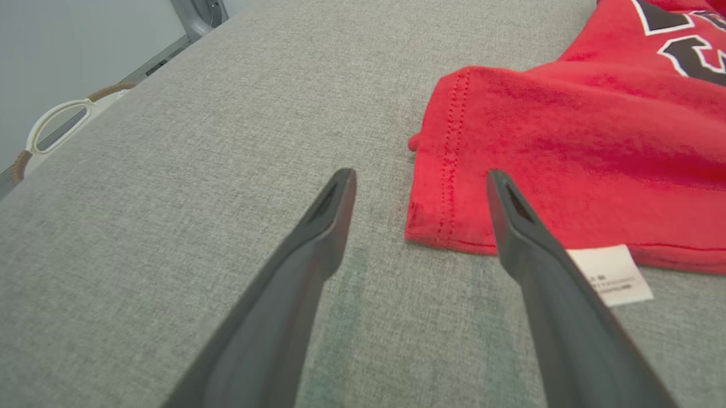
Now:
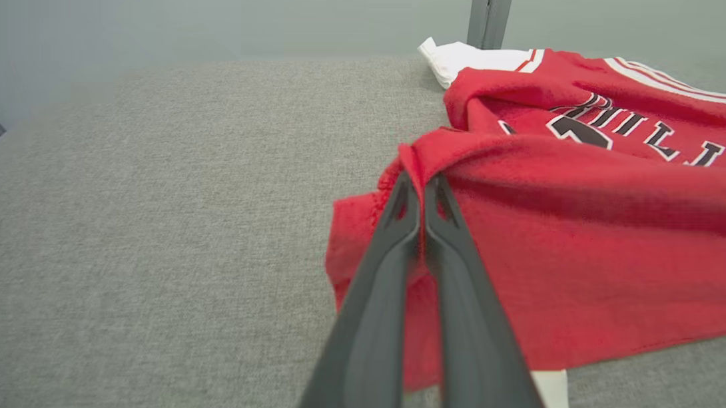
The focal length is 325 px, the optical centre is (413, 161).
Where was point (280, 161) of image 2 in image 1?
[538, 48]
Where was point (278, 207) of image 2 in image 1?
hidden
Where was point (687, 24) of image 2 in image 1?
out of view
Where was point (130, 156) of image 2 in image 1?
[404, 17]
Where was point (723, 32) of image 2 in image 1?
out of view
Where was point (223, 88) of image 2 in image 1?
out of view
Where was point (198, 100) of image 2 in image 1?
out of view
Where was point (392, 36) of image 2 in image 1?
out of view
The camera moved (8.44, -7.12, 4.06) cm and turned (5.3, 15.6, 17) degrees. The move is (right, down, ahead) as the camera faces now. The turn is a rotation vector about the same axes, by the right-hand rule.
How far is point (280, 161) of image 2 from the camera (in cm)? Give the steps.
In image 1: (538, 48)
Lens distortion: small
Corrected for the turn = (538, 48) rotated by (-5.3, -15.6, -17) degrees = (412, 69)
Shift in x = 412 - 280 = 132 px
Pixels from centre = 412 - 413 = -1 px
Depth = (focal length * move right - pixels from centre * move ahead) / shift = (325 * 8.44 - (-1) * 4.06) / 132 = (2743 - (-4.06)) / 132 = 2747.06 / 132 = 20.8 cm
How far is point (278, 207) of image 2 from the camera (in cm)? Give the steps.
In image 1: hidden, so can't triangulate
Depth by eye ≈ 18.0 cm
